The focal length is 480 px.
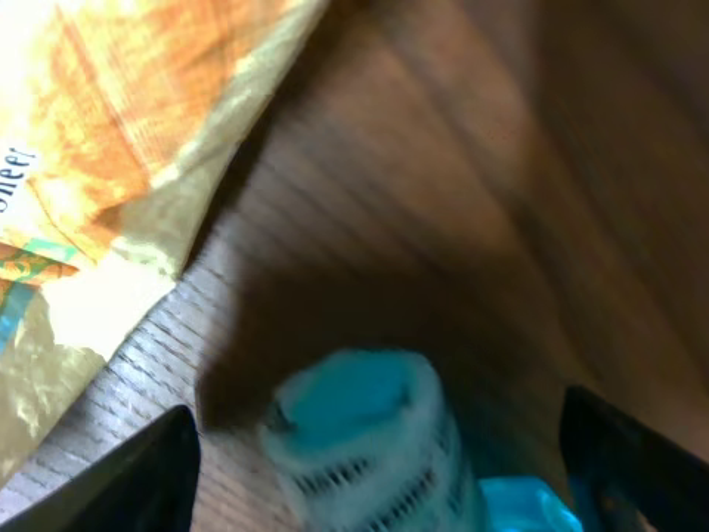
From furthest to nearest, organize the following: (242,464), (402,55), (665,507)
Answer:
(242,464) → (402,55) → (665,507)

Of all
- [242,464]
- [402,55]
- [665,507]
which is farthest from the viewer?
[242,464]

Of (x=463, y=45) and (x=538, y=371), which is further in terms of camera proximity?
(x=538, y=371)

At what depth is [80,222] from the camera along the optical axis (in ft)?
0.201

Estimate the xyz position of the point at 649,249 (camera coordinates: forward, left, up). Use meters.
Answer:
(0.100, -0.063, 0.004)

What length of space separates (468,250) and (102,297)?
68 millimetres

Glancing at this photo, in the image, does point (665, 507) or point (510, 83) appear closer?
point (665, 507)

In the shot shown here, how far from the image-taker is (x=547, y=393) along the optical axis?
10.8 cm

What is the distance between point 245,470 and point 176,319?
0.038 metres

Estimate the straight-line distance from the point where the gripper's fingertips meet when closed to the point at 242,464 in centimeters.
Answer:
3.0

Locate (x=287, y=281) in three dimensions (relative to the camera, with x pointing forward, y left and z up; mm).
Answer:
(95, 13, -3)

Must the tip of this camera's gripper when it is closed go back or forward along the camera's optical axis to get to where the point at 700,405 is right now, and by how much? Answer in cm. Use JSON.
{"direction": "forward", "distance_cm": 1.8}

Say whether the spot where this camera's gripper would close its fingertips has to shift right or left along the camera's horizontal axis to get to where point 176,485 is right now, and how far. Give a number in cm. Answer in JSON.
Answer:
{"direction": "left", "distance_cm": 3.4}

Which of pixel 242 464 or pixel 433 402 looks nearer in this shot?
pixel 433 402

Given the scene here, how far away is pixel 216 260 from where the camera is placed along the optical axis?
9.2 cm

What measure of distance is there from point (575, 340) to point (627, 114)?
0.048 m

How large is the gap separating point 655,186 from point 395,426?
0.073 meters

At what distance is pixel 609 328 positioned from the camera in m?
0.105

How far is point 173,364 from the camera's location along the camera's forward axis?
98mm

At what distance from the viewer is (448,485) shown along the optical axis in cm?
7.3

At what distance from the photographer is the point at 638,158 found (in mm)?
94

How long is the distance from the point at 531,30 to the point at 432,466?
77 mm

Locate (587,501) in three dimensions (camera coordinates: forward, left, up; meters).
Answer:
(0.085, -0.042, -0.042)

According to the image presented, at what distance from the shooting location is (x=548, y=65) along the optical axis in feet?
0.286

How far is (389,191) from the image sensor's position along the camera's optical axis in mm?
91

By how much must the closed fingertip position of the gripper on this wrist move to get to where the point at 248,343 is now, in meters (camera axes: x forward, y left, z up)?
(0.003, 0.023, 0.019)

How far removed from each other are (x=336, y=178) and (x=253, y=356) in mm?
40
